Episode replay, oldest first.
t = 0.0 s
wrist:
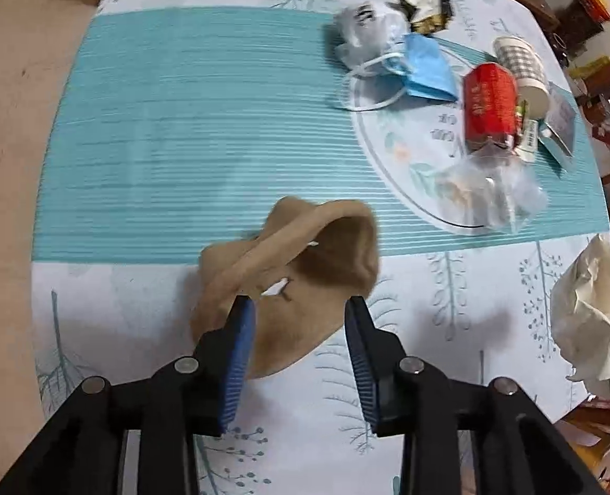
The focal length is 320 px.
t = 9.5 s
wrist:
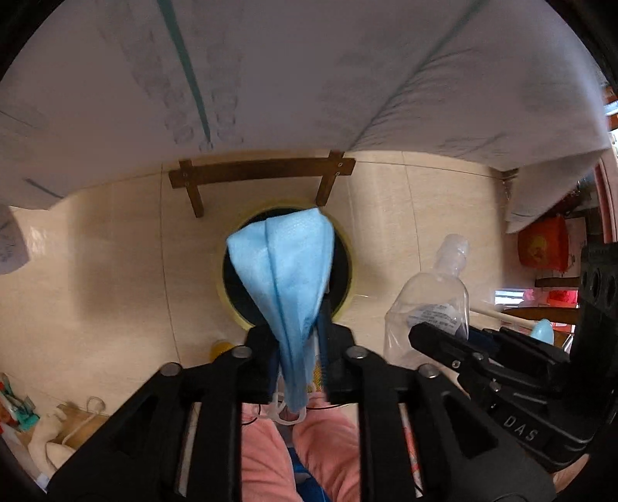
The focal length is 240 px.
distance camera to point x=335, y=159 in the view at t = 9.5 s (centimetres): 50.2
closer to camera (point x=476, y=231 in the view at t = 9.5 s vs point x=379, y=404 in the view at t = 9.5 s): point x=379, y=404 in the view at t = 9.5 s
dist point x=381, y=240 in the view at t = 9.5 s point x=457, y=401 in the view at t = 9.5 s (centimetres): 70.4
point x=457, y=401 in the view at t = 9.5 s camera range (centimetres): 5.0
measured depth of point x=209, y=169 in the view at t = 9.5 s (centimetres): 45.8
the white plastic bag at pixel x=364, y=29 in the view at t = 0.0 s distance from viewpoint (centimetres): 19.8
